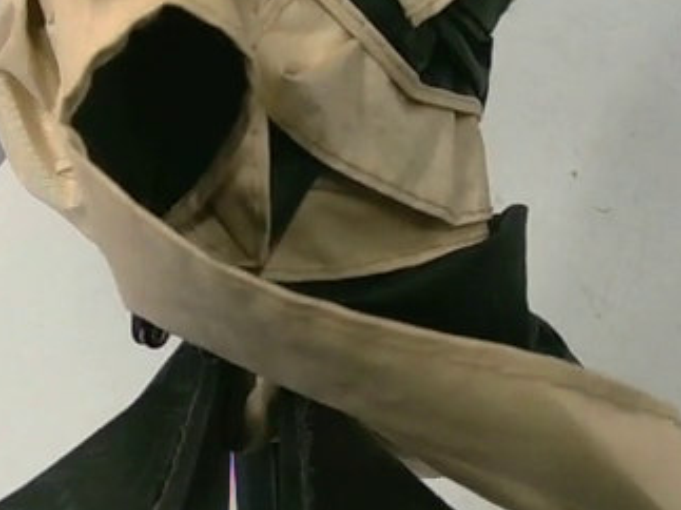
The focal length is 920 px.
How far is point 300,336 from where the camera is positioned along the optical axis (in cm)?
9.7

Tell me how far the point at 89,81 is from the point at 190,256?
2.3 centimetres

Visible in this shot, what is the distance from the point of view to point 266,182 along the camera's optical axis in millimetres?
100

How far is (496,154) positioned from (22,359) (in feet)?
1.041

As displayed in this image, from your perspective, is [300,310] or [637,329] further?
[637,329]

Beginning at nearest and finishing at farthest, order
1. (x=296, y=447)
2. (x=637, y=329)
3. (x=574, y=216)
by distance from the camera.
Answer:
(x=296, y=447) < (x=637, y=329) < (x=574, y=216)

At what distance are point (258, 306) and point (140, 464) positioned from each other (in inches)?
0.79

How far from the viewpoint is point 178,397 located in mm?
110

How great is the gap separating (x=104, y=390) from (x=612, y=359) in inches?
11.29

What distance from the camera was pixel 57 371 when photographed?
1.790 ft

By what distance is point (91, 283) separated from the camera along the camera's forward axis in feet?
1.877

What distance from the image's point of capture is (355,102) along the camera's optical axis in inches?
3.99

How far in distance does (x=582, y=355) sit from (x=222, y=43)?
42.2cm

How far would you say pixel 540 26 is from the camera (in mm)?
601

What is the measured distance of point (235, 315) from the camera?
98 mm

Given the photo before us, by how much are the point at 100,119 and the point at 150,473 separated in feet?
0.129

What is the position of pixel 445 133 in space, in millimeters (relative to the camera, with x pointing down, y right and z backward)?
(-14, 12, -110)

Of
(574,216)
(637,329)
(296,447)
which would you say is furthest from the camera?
(574,216)

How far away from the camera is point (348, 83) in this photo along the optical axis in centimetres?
10.0

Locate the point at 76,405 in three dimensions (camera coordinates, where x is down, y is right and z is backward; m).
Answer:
(0.089, -0.156, -0.532)

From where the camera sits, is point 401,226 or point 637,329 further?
point 637,329

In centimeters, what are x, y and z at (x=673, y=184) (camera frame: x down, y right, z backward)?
(-4.0, 18.8, -52.6)
